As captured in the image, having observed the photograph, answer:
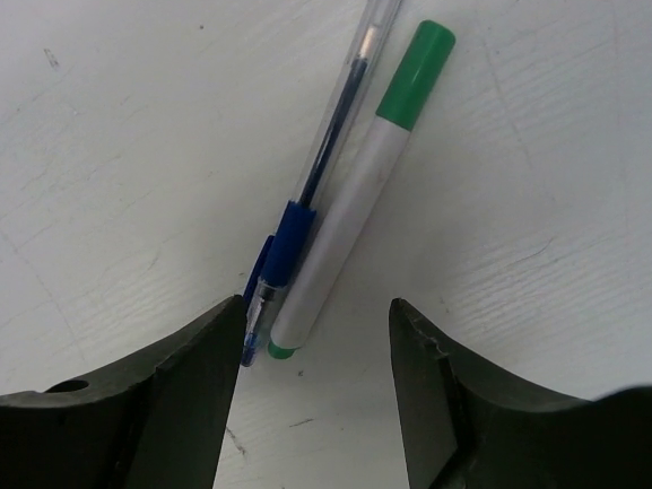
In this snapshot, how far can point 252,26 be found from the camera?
14.8cm

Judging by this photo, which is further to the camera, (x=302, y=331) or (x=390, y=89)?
(x=302, y=331)

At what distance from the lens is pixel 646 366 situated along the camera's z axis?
149mm

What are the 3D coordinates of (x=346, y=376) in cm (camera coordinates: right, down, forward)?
(0.8, 5.2, 17.1)

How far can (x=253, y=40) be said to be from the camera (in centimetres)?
14.9

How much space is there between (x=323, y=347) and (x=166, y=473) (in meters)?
0.092

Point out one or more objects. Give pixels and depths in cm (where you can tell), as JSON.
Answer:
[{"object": "green-capped pen", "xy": [356, 198], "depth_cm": 15.0}, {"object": "clear blue ballpoint", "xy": [312, 185]}]

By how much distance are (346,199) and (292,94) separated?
0.130 ft

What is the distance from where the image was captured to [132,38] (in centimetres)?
15.6

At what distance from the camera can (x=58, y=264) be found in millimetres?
182

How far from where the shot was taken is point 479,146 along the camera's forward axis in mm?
144

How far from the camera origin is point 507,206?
0.146m

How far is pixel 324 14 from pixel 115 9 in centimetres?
7.3

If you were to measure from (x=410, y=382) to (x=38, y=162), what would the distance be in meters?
0.161

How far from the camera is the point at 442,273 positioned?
0.508ft

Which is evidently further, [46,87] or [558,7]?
[46,87]

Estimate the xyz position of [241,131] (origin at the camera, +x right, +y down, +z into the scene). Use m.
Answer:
(-0.029, -0.039, 0.156)
